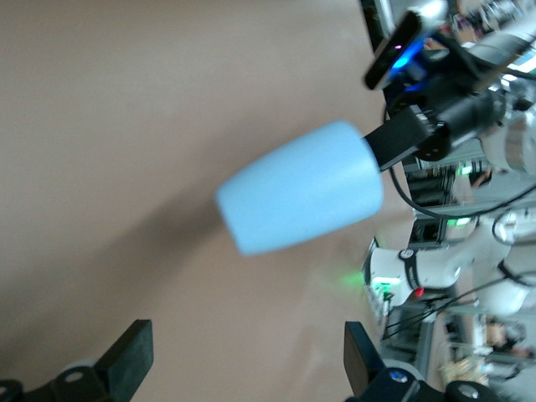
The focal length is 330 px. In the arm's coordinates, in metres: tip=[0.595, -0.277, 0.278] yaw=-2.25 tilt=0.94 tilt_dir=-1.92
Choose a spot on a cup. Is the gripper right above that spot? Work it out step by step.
Cup: at (302, 185)
Spot straight below the gripper: (48, 297)
Offset right in the picture ≈ 0.076 m
Offset up in the picture ≈ 0.090 m
Picture right, in the arm's axes = (cos(yaw), sin(yaw)) = (cos(-2.25), sin(-2.25)) = (-0.628, -0.778)
Picture up, in the arm's axes = (-sin(yaw), cos(yaw)) = (0.778, -0.628)
Move = offset right · picture right + offset up · picture up = 0.076 · (-0.628, -0.778) + 0.090 · (0.778, -0.628) = (0.022, -0.116) m
Goal = tip + move = (0.595, -0.277) + (0.022, -0.116) = (0.617, -0.393) m
Length of the move = √(0.022² + (-0.116)²) = 0.118 m
Lined up (within 0.02 m)? 0.118 ≥ 0.02, so no
